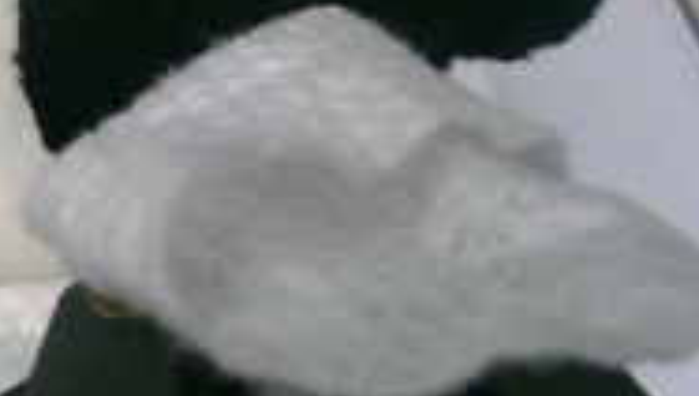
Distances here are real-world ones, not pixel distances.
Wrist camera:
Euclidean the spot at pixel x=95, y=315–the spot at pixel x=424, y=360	2.9 cm
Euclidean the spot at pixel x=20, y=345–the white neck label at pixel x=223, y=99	no white neck label in view
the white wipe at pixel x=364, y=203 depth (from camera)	8.0 cm
